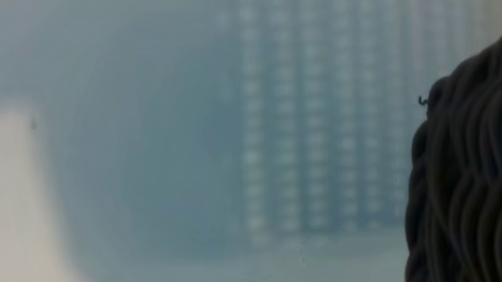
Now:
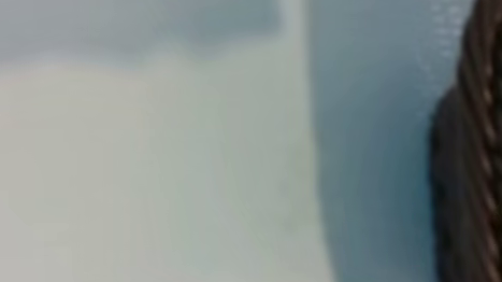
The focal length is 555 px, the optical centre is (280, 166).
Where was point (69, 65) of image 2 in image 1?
out of view
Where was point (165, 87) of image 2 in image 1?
out of view
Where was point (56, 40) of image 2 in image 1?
out of view
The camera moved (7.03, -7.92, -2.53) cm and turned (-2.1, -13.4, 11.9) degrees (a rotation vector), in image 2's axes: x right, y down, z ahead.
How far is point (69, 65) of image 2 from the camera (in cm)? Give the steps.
Match in image 1: out of view, so can't triangulate
Depth ≈ 16.7 cm
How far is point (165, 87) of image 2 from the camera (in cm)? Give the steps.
Match in image 1: out of view, so can't triangulate
Depth ≈ 16.7 cm
